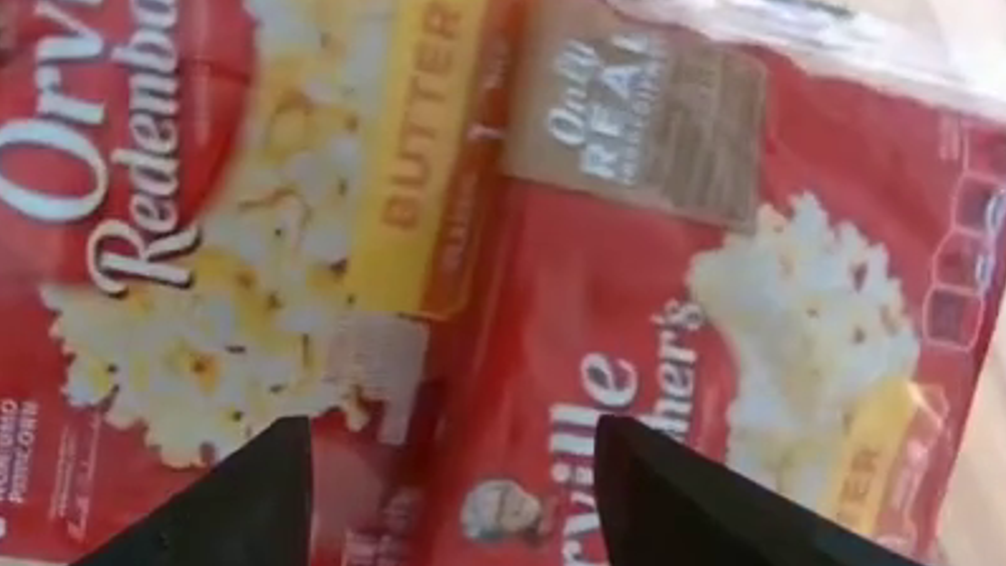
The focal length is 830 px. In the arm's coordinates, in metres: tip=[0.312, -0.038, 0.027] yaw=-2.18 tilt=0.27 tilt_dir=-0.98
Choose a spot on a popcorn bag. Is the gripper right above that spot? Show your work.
Popcorn bag: pixel (772, 160)
Spot straight below the gripper: (430, 397)
Gap right in the picture ≈ 0.060 m
Gap up in the picture ≈ 0.040 m
Picture right, in the arm's axes = (cos(yaw), sin(yaw)) = (cos(-2.18), sin(-2.18)) = (-0.572, -0.820)
Picture up, in the arm's axes = (-sin(yaw), cos(yaw)) = (0.820, -0.572)
Move = gap right × picture right + gap up × picture up = 0.060 × (-0.572, -0.820) + 0.040 × (0.820, -0.572) = (-0.002, -0.072) m
Goal = tip + move = (0.312, -0.038) + (-0.002, -0.072) = (0.310, -0.110) m
Length of the move = √((-0.002)² + (-0.072)²) = 0.072 m
Lined up (within 0.02 m)? 0.072 ≥ 0.02, so no
